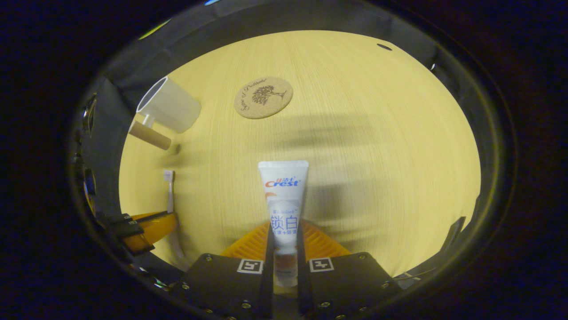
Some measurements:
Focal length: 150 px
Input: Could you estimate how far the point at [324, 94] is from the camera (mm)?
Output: about 173 mm
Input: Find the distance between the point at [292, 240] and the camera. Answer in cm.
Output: about 11.3 cm
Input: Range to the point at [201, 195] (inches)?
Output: about 6.7 in
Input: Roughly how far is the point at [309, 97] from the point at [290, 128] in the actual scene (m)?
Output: about 0.061 m
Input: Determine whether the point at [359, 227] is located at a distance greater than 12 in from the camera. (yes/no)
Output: no
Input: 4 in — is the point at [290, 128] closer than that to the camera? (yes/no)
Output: no
